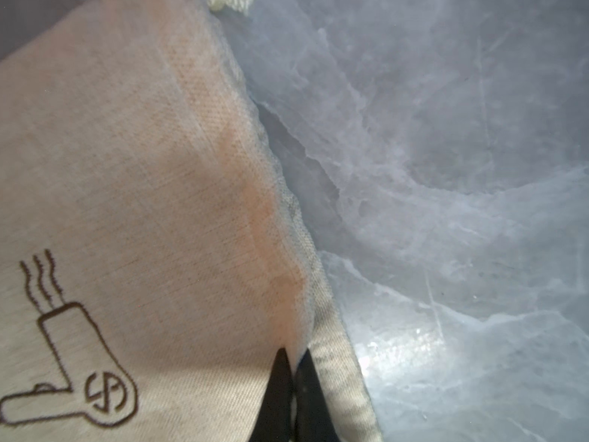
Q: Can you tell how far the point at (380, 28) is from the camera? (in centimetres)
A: 9.6 centimetres.
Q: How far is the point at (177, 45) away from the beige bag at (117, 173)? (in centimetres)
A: 4.6 centimetres.
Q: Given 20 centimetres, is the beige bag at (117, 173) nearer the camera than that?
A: Yes.
